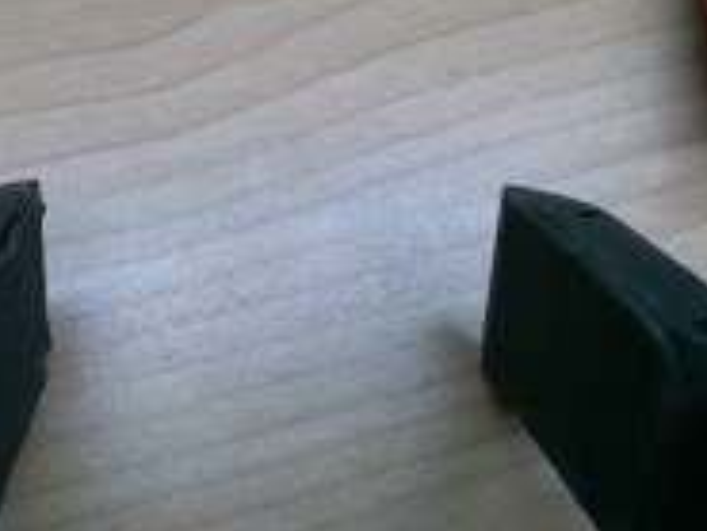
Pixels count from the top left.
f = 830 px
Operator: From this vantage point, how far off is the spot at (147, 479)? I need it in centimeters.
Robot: 10.1
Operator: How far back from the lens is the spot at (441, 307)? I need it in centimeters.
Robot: 11.8
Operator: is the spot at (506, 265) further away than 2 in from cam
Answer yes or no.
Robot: Yes
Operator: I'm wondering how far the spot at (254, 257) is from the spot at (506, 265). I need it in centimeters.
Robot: 3.7
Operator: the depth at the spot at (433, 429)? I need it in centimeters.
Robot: 11.0
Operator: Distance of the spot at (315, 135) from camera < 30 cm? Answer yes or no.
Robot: Yes
